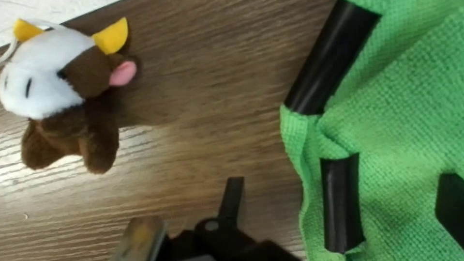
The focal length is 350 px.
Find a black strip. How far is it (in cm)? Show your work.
Position in the image: (352, 21)
Opposite edges: (303, 113), (359, 7)
Size in the image = √((359 − 303)² + (113 − 7)²) = 120 px
Actual size ≈ 4.7 cm
Depth = focal length × actual size / size in the image = 350 × 4.7 / 120 = 13.7 cm
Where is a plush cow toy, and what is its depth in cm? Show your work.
Position in the image: (66, 65)
Opposite edges: (66, 27), (68, 155)
Size in the image = √((68 − 66)² + (155 − 27)²) = 128 px
Actual size ≈ 5.7 cm
Depth = focal length × actual size / size in the image = 350 × 5.7 / 128 = 15.6 cm
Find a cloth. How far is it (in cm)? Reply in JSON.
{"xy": [462, 99], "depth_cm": 14.3}
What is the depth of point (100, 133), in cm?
16.0
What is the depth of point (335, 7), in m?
0.14
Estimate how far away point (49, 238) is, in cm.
23.2
